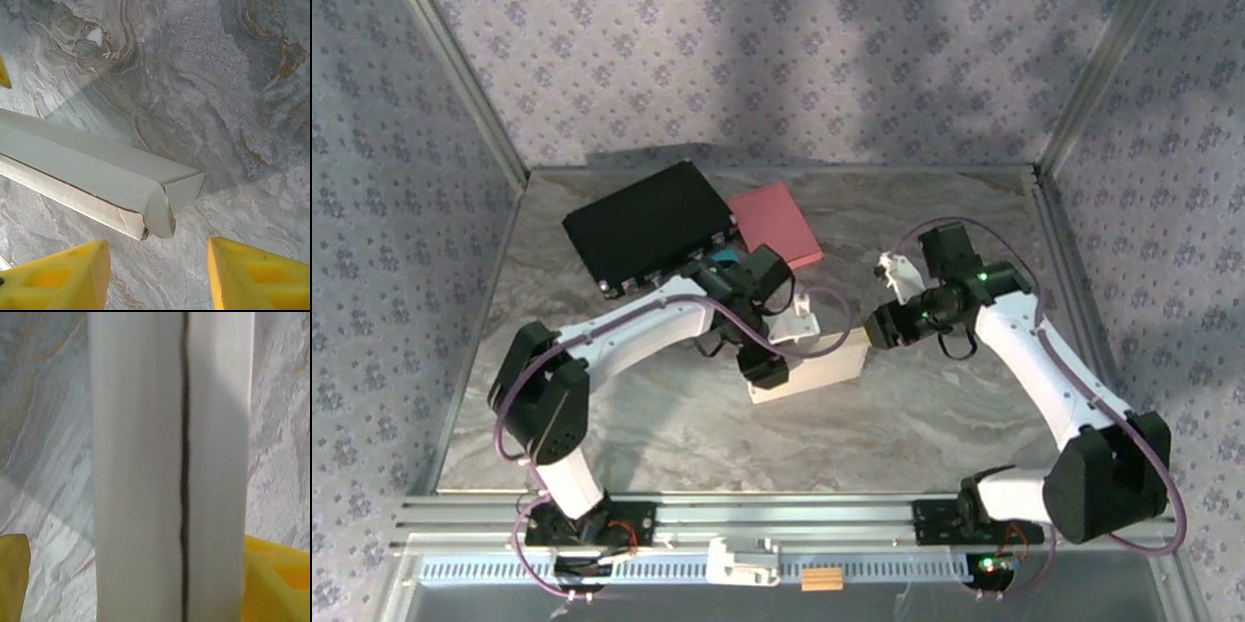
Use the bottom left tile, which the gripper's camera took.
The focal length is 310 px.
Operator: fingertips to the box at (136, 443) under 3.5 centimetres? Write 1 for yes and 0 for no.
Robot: 0
